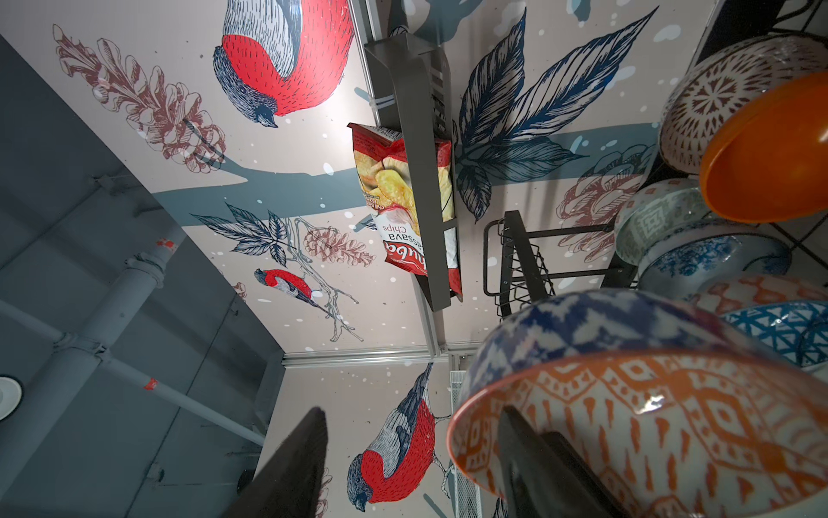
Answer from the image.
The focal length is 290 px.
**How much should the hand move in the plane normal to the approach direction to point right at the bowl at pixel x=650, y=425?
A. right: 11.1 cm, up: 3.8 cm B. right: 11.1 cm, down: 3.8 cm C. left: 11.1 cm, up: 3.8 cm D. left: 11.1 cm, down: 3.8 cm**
B

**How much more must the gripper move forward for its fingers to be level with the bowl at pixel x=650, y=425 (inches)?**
0.9 in

